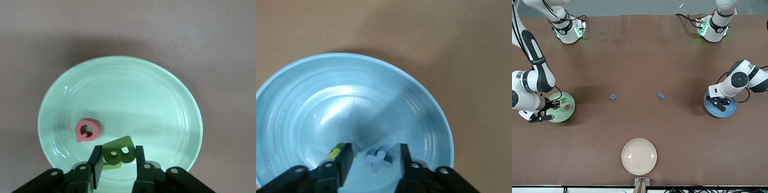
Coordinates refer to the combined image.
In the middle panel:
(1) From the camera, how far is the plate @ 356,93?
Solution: around 15.1 cm
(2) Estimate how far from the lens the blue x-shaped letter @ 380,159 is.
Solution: around 16.2 cm
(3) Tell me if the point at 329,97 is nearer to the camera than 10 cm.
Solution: no
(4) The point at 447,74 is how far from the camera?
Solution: around 14.8 cm
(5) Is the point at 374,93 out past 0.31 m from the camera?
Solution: no
